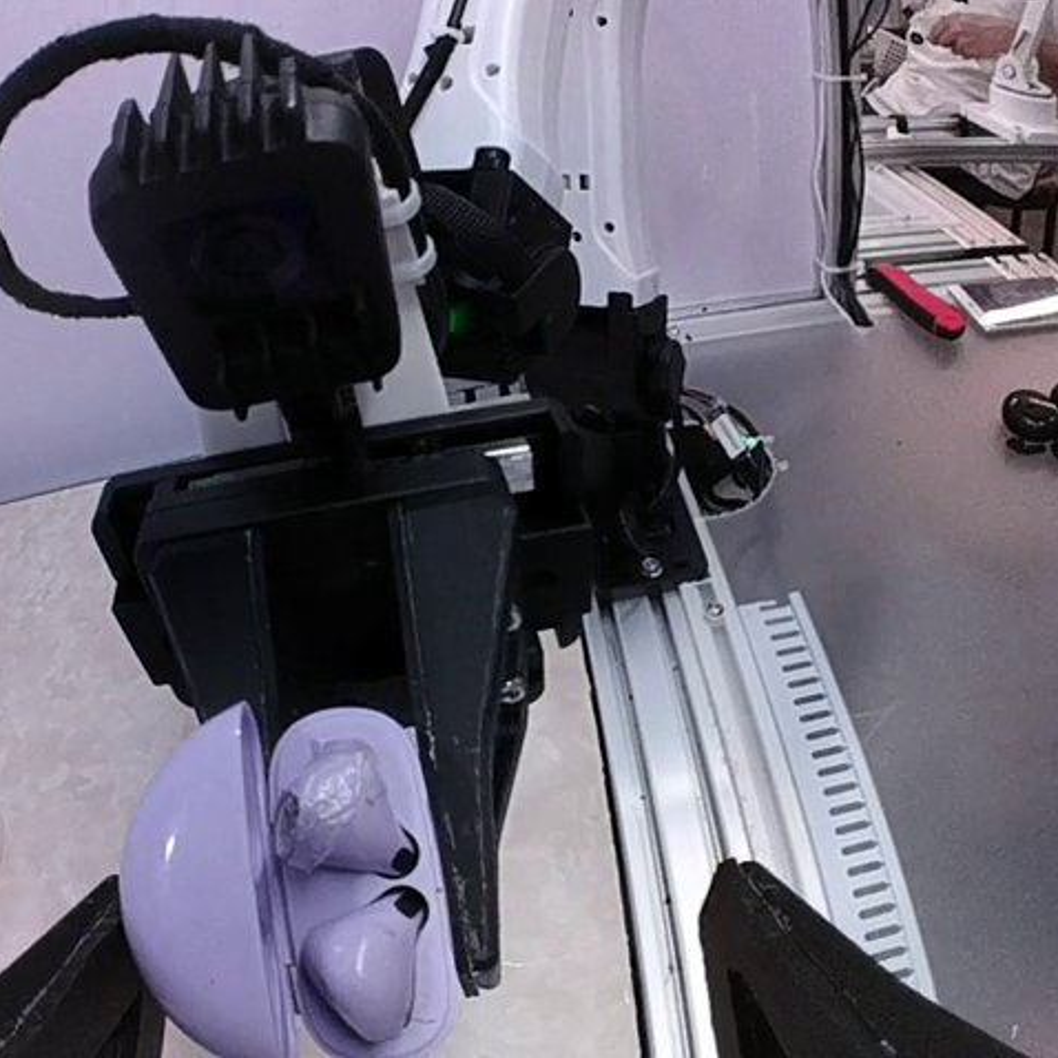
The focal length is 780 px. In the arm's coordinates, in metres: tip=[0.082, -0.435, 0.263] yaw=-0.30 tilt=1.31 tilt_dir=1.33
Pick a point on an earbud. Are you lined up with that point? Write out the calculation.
Earbud: at (359, 957)
Going straight down, the gripper lands at: (432, 915)
Error right in the picture ~ -0.007 m
Error up in the picture ~ -0.009 m
Picture right, in the arm's axes = (cos(yaw), sin(yaw)) = (cos(-0.30), sin(-0.30)) = (0.955, -0.296)
Picture up, in the arm's axes = (-sin(yaw), cos(yaw)) = (0.296, 0.955)
Move = error right * picture right + error up * picture up = -0.007 * (0.955, -0.296) + (-0.009) * (0.296, 0.955) = (-0.009, -0.007) m
Target = tip + move = (0.082, -0.435) + (-0.009, -0.007) = (0.073, -0.442) m
Length of the move = sqrt((-0.009)**2 + (-0.007)**2) = 0.011 m
Lined up (within 0.02 m)? 0.011 < 0.02, so yes
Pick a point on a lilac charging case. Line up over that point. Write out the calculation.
Lilac charging case: at (215, 915)
Going straight down, the gripper lands at: (432, 915)
Error right in the picture ~ -0.021 m
Error up in the picture ~ -0.007 m
Picture right, in the arm's axes = (cos(yaw), sin(yaw)) = (cos(-0.30), sin(-0.30)) = (0.955, -0.296)
Picture up, in the arm's axes = (-sin(yaw), cos(yaw)) = (0.296, 0.955)
Move = error right * picture right + error up * picture up = -0.021 * (0.955, -0.296) + (-0.007) * (0.296, 0.955) = (-0.022, 0.000) m
Target = tip + move = (0.082, -0.435) + (-0.022, 0.000) = (0.060, -0.435) m
Length of the move = sqrt((-0.022)**2 + 0.000**2) = 0.022 m
Lined up before moving (within 0.02 m)? 0.022 >= 0.02, so no
